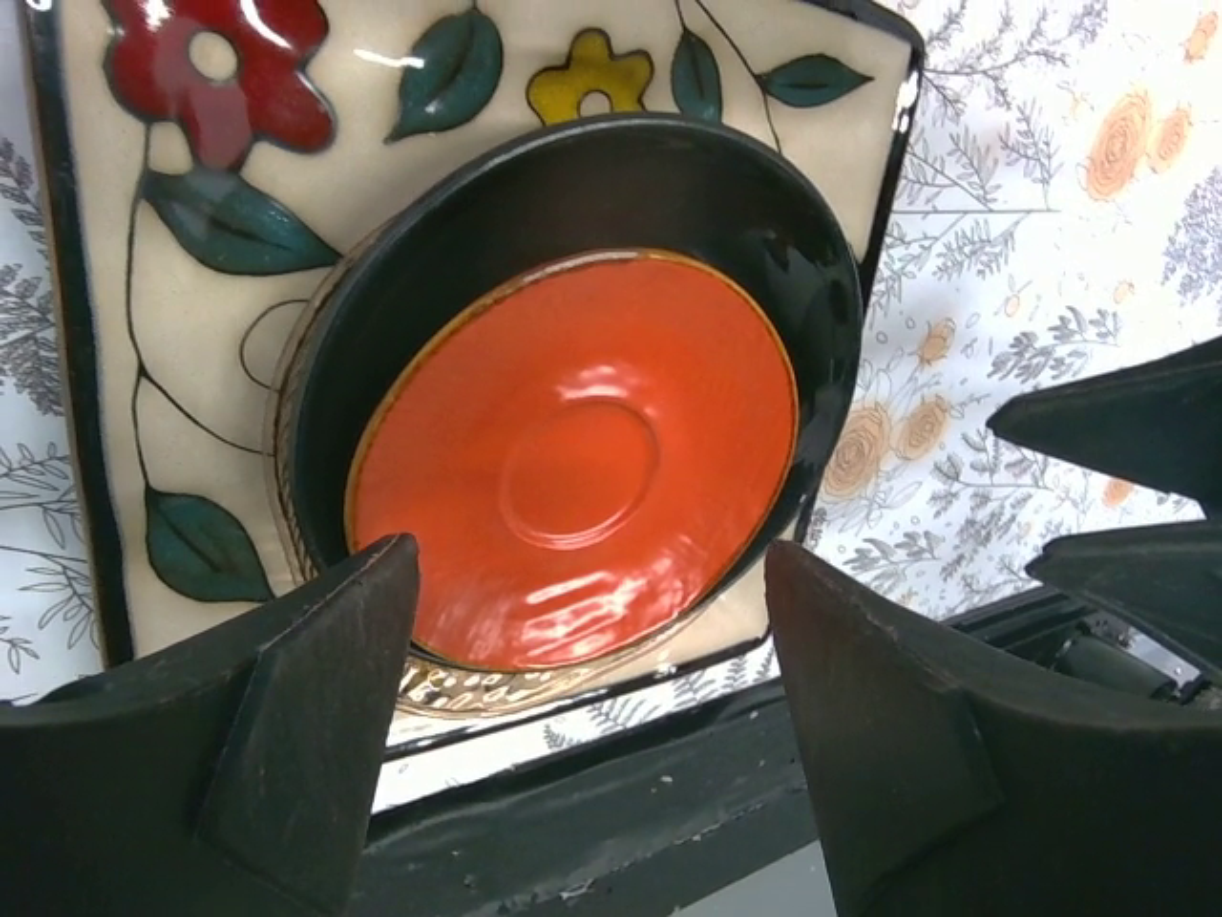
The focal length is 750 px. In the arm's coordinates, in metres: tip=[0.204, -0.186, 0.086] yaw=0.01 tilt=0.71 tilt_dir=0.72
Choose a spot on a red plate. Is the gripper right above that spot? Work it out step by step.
Red plate: at (579, 449)
Spot straight below the gripper: (505, 484)
Error right in the image ≈ 0.020 m
Error up in the image ≈ 0.006 m
Image right, in the arm's axes = (cos(yaw), sin(yaw)) = (cos(0.01), sin(0.01)) = (1.000, 0.010)
Image up, in the arm's axes = (-sin(yaw), cos(yaw)) = (-0.010, 1.000)
Move = error right × image right + error up × image up = 0.020 × (1.000, 0.010) + 0.006 × (-0.010, 1.000) = (0.020, 0.006) m
Target = tip + move = (0.204, -0.186) + (0.020, 0.006) = (0.224, -0.180) m
Distance to move = √(0.020² + 0.006²) = 0.021 m
Lined up (within 0.02 m)? 0.021 ≥ 0.02, so no
